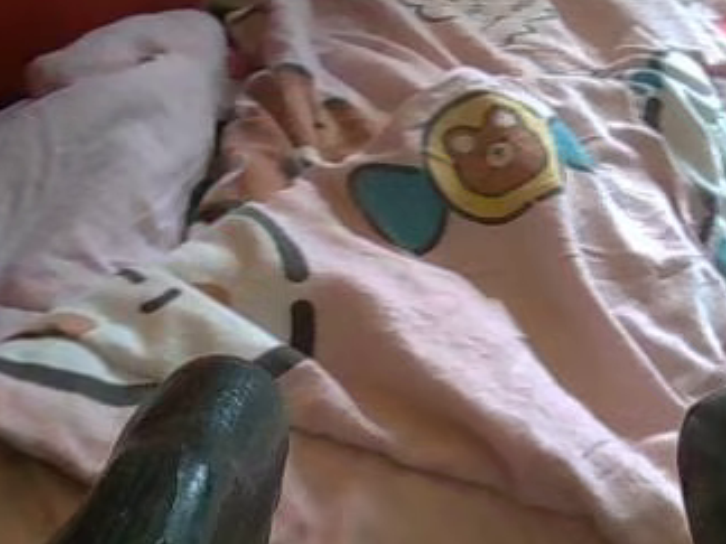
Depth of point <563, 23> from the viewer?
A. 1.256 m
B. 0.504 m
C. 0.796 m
C
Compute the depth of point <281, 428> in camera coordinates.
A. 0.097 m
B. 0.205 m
A
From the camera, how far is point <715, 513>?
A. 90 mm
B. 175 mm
A
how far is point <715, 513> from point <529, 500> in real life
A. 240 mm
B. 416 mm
A
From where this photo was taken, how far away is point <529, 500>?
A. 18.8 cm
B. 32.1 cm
B
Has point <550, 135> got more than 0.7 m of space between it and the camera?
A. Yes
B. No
B
